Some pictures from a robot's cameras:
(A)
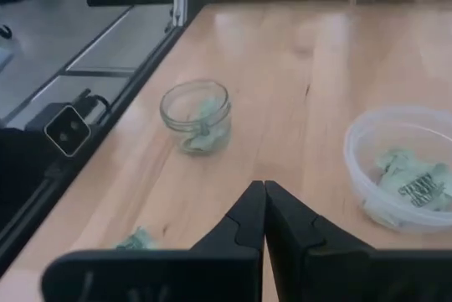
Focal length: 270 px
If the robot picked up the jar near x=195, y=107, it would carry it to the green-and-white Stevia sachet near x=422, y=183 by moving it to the right in the frame.
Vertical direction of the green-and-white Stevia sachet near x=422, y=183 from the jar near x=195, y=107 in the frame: down
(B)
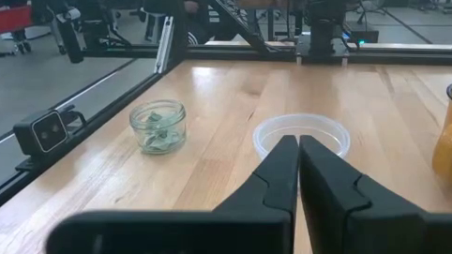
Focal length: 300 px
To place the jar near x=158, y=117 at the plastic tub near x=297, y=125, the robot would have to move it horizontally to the right in the image.
